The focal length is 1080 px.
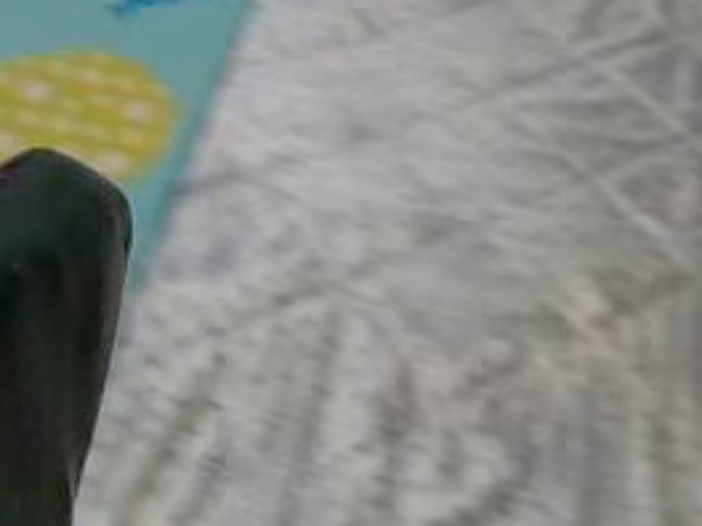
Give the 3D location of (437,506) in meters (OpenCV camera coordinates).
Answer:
(0.041, 0.114, 0.522)

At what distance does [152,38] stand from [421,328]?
0.919 ft

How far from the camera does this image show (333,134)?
687 mm

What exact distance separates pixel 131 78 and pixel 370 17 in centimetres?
18.9

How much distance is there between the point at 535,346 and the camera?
1.958 ft

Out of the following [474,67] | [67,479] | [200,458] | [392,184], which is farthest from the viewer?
[474,67]

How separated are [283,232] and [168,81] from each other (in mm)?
142

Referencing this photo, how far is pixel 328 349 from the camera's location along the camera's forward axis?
1.884ft

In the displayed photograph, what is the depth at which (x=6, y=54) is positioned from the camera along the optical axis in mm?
682

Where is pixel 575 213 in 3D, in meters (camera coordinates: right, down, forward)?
(0.141, -0.031, 0.672)

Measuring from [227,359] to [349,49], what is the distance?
282 mm

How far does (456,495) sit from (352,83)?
309 mm

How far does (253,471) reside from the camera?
1.708 ft

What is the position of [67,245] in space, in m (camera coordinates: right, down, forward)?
(-0.021, -0.001, 0.082)

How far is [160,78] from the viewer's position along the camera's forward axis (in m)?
0.69

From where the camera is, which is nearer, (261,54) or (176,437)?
(176,437)

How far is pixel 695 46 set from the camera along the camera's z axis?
32.38 inches

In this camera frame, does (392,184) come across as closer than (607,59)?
Yes

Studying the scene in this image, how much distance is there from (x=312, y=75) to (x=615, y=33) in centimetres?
25.3

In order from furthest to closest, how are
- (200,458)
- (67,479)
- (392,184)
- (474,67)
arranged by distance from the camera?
(474,67), (392,184), (200,458), (67,479)

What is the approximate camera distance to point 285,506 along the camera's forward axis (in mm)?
510

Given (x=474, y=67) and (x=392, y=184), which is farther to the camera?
(x=474, y=67)

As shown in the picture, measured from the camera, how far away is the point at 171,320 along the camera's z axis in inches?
22.44
